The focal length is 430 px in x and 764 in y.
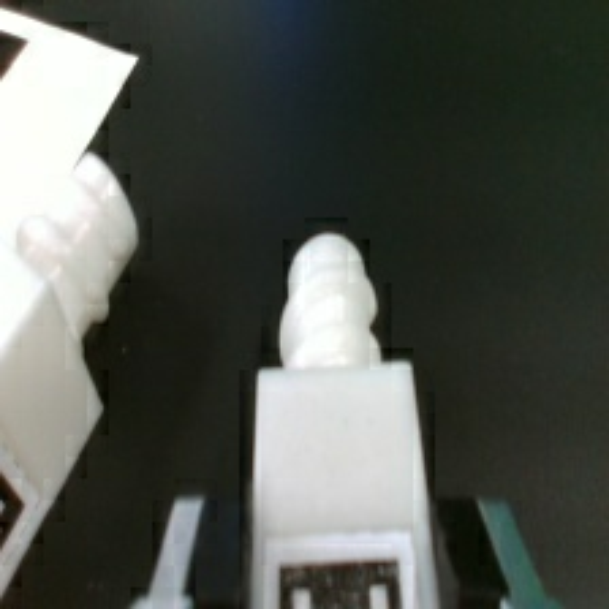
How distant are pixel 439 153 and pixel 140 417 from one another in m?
0.110

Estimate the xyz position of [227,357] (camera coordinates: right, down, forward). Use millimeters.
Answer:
(-24, 9, 123)

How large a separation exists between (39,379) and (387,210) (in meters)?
0.102

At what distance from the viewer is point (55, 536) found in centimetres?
10.5

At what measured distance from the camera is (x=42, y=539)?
105mm

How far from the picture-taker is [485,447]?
111 mm

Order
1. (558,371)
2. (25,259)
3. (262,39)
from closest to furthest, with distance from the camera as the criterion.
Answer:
1. (25,259)
2. (558,371)
3. (262,39)

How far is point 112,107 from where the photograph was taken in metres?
0.167

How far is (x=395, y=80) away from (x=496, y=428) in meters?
0.089

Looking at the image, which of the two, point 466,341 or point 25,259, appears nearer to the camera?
point 25,259

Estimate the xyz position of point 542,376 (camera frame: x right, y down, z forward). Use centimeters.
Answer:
(6.4, 1.2, 11.9)

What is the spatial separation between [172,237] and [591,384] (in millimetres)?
126

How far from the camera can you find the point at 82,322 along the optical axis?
0.372 ft

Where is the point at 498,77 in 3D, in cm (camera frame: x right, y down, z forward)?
(7.4, -4.9, 16.8)

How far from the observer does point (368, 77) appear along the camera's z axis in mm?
170

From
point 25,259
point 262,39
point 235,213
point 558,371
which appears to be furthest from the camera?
point 262,39

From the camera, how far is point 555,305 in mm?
127

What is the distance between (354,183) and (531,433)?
70 mm

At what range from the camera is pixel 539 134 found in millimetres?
155

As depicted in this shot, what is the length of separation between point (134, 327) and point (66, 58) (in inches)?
3.70

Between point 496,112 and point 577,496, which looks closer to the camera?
point 577,496

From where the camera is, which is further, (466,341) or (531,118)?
(531,118)

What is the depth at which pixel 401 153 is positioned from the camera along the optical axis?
0.503 feet
